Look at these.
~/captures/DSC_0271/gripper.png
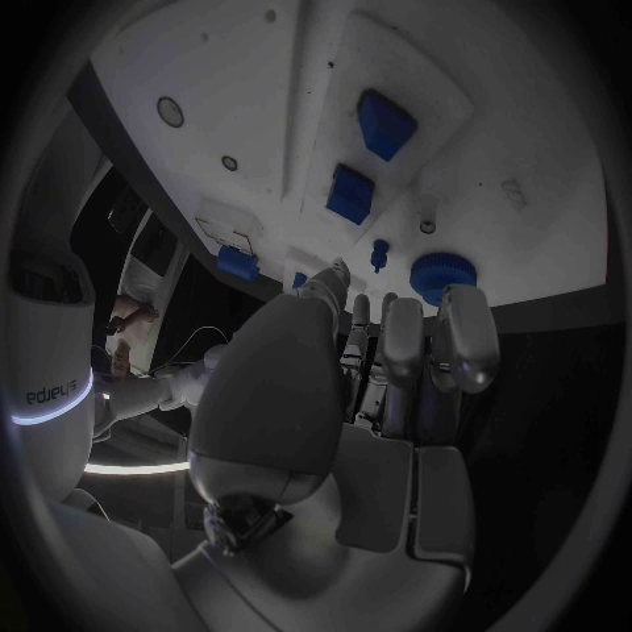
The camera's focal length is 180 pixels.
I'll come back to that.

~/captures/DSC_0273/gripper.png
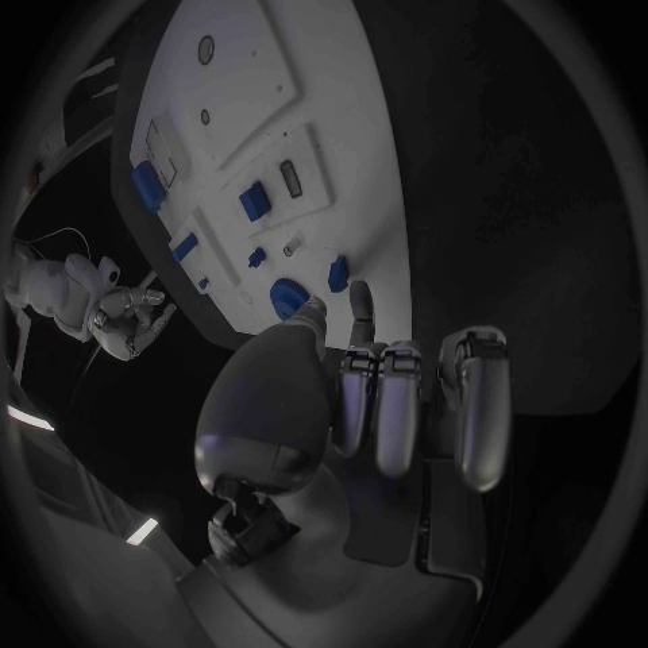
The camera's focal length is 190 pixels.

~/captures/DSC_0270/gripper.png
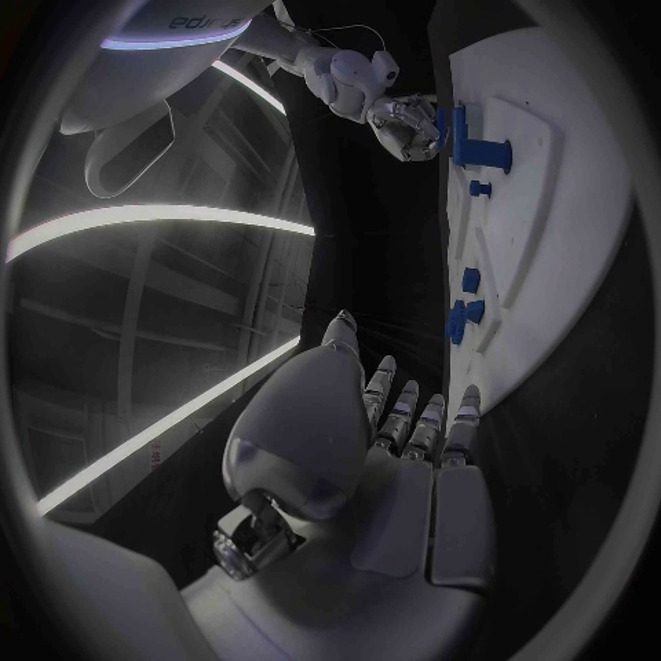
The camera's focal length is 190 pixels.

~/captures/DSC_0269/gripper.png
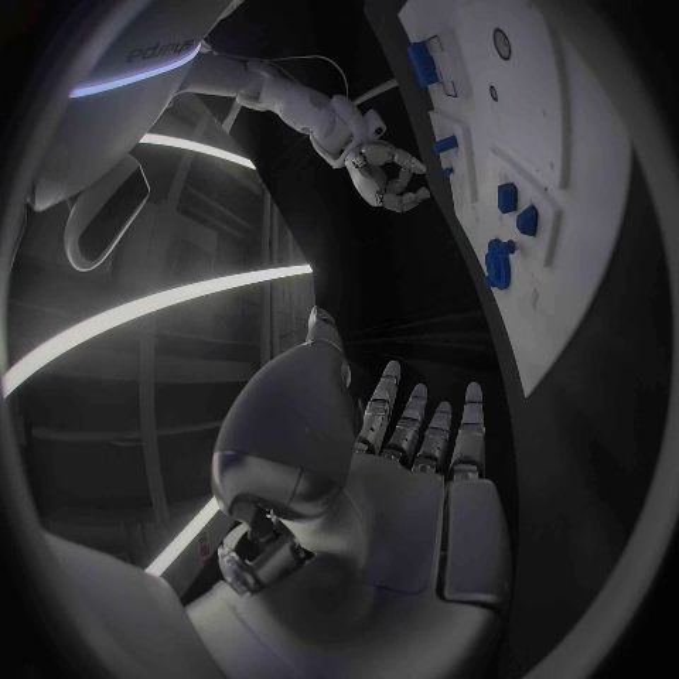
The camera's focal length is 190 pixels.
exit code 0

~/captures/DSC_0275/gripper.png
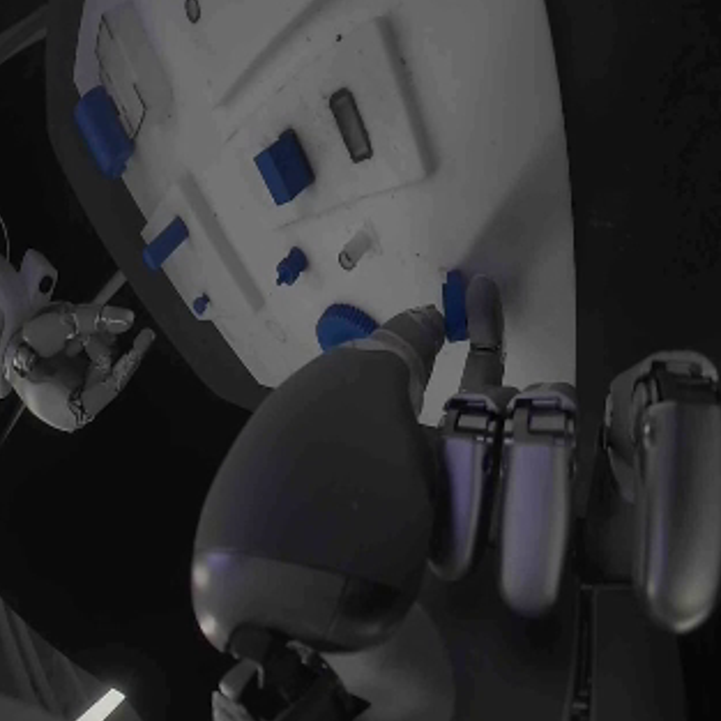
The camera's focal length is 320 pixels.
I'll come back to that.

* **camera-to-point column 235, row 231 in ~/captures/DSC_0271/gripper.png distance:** 15.6 centimeters
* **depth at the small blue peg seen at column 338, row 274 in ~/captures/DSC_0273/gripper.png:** 14.5 centimeters
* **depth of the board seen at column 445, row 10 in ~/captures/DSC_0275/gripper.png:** 7.1 centimeters
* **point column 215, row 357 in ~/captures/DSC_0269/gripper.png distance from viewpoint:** 203.7 centimeters
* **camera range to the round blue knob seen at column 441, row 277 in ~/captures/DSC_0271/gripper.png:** 11.5 centimeters
